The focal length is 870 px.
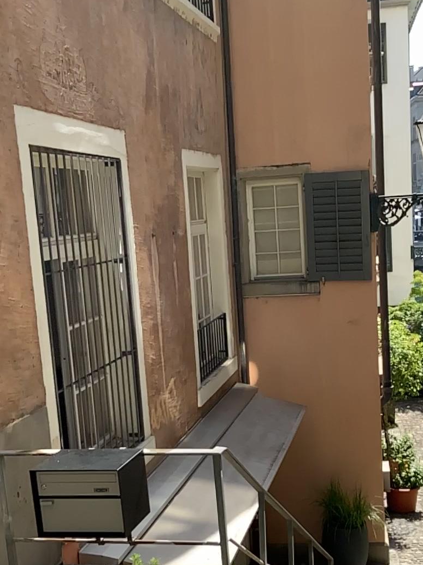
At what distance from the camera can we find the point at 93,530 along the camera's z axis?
3783mm

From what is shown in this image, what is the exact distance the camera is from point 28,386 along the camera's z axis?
4.84 meters

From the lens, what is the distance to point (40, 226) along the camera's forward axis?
5.04 meters

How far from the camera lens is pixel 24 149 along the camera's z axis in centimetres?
489

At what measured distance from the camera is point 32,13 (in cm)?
502
